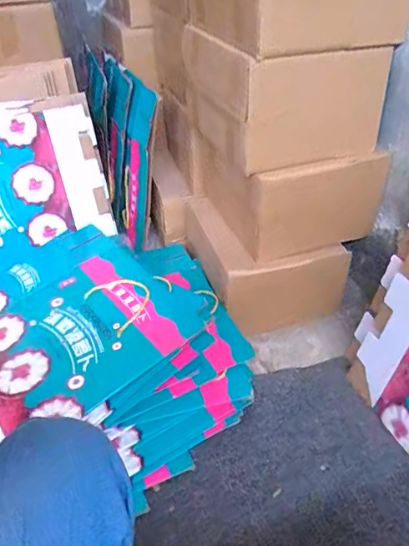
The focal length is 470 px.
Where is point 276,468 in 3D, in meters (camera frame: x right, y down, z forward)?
(0.129, 0.351, 0.844)

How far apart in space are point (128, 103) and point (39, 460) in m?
0.992

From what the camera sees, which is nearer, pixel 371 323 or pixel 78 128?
pixel 371 323

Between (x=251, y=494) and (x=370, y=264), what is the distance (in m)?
0.579

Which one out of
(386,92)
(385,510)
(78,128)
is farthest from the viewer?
(78,128)

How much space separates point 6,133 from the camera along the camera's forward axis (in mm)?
1130

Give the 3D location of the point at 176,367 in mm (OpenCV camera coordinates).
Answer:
(-49, 165, 823)

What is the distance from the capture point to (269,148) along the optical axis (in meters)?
0.891

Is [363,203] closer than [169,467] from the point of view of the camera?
No

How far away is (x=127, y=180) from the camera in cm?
132.5

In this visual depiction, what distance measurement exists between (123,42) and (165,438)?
3.406ft

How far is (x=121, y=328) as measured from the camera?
86.1 cm

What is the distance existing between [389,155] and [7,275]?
843mm

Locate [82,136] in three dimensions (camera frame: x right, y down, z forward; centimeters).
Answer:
(-30.6, -34.1, 118.1)

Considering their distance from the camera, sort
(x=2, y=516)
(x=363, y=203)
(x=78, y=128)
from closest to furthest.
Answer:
(x=2, y=516)
(x=363, y=203)
(x=78, y=128)

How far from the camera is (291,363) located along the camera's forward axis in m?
1.073

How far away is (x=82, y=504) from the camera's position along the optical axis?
0.369m

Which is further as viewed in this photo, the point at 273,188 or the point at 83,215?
the point at 83,215

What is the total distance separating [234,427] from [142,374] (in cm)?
23.3

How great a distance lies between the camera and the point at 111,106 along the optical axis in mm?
1268

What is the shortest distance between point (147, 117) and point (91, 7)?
47.5 cm

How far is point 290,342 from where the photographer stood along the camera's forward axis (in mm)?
1111

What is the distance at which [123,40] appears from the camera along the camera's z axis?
1285mm
